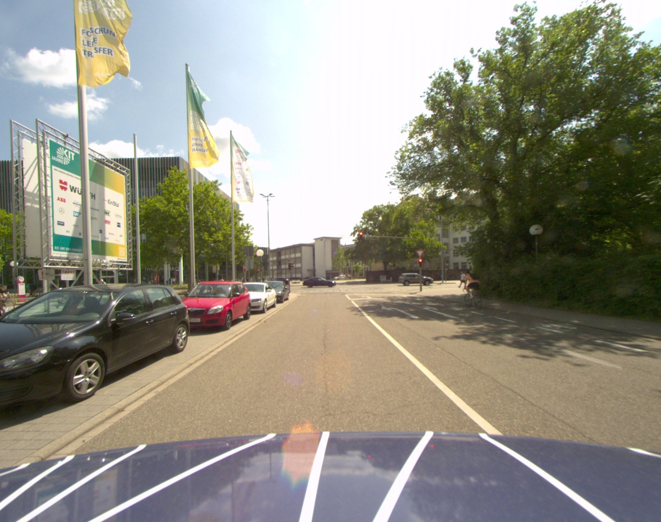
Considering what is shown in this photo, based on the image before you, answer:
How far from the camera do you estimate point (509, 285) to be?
644 inches

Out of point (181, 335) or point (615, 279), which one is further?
point (615, 279)

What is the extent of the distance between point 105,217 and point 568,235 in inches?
857

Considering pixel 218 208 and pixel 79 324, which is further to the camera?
pixel 218 208

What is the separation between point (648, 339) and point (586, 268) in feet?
17.3

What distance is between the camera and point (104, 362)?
4.18 meters

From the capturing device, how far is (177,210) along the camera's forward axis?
27890mm

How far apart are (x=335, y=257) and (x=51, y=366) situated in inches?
3002

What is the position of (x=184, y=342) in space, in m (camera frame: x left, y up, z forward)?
(3.24, -1.80, 6.63)

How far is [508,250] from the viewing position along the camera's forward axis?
1718 cm

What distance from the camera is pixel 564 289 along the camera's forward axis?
12.7 m

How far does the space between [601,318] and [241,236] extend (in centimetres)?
2845

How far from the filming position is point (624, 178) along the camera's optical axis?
45.0 feet

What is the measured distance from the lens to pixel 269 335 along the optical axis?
912cm

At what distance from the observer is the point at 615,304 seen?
10256 mm

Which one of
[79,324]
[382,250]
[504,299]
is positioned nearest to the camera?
[79,324]

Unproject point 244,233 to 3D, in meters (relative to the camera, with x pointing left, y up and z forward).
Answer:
(8.06, 2.53, 28.75)

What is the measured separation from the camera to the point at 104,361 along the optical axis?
4158 millimetres

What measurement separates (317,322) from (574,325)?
838cm

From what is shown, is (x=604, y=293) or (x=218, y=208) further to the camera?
(x=218, y=208)

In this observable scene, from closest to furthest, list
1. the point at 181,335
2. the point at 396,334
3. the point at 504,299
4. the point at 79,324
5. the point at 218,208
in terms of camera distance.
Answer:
the point at 79,324
the point at 181,335
the point at 396,334
the point at 504,299
the point at 218,208

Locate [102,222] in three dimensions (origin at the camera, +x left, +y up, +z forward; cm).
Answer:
(716, 121, 956)

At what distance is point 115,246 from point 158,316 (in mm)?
5655
